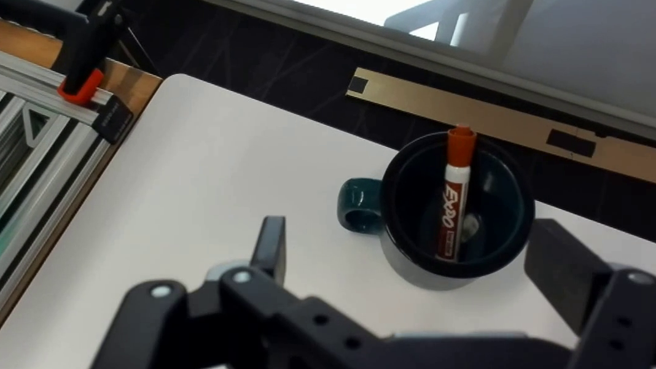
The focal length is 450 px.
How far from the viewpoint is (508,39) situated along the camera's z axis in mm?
1131

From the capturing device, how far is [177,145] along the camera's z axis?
0.432 meters

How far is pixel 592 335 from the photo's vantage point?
8.9 centimetres

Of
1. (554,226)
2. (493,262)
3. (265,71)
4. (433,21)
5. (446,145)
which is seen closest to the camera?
(554,226)

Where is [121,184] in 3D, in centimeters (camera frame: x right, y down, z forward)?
(-19.4, 0.0, 42.0)

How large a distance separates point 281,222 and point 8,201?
0.344m

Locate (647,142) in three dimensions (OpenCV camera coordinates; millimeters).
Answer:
(853, -113, 1221)

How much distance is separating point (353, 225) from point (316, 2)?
1.066 m

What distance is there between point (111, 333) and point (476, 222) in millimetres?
298

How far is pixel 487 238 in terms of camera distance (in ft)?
1.100

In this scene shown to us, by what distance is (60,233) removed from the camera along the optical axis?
40.7 centimetres

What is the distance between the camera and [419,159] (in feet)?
1.066

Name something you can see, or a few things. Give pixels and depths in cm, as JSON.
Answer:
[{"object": "dark green-black mug", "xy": [498, 199], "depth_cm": 32.4}, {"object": "marker", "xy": [452, 211], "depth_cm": 32.5}]

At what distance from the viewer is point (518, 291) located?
0.372m

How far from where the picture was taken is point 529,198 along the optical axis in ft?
0.996

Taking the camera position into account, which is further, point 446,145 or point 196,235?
point 196,235

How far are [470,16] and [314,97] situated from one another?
470mm

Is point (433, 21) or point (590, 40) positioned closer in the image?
point (590, 40)
